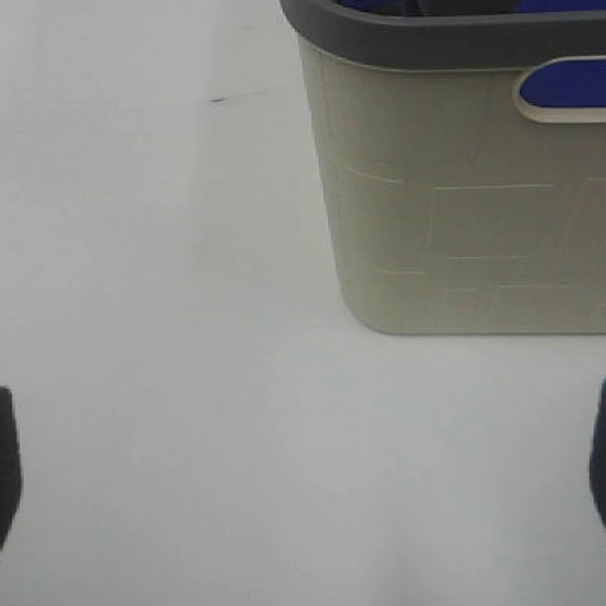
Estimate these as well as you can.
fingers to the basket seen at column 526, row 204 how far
212 millimeters
